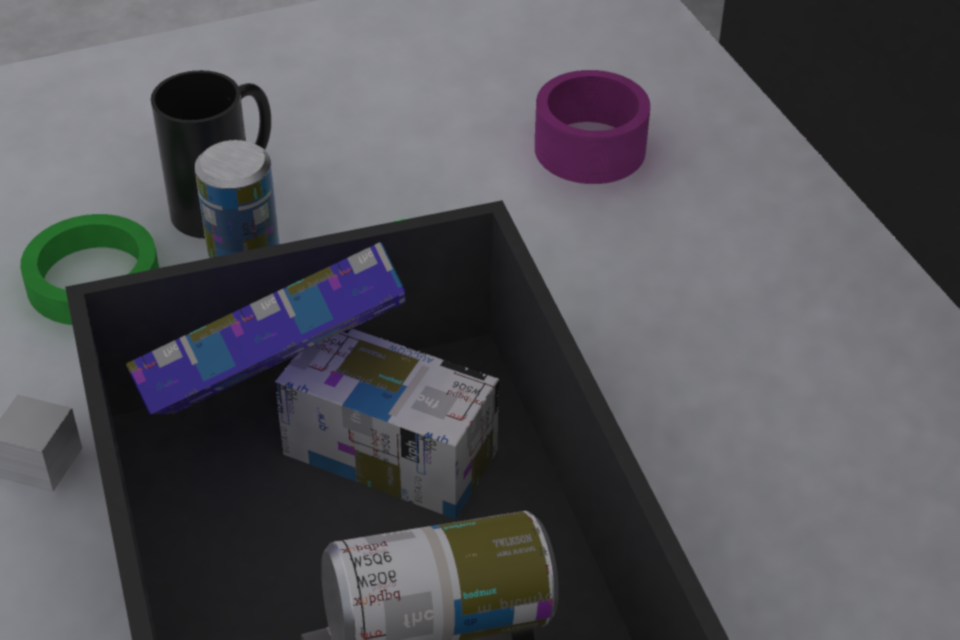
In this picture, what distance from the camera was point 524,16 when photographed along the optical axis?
146.6 centimetres

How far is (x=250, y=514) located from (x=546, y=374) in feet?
0.709

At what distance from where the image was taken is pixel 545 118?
1271mm

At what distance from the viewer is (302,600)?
3.215 ft

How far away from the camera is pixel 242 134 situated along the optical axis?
1.196m

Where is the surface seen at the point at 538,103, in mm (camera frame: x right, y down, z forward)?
(48, -179, 1286)

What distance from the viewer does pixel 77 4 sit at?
8.608 ft

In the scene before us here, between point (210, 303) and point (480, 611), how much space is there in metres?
0.317

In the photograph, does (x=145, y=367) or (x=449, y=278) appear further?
(x=449, y=278)

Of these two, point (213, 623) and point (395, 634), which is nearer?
point (395, 634)

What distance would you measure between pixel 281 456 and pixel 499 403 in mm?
158

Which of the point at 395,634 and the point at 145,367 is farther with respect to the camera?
the point at 145,367

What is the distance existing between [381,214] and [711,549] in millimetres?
407

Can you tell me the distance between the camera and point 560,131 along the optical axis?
4.137 feet

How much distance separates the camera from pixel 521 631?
3.009 ft

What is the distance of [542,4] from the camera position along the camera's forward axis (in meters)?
1.481

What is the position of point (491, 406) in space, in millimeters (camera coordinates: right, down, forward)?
(8, 57, 1023)
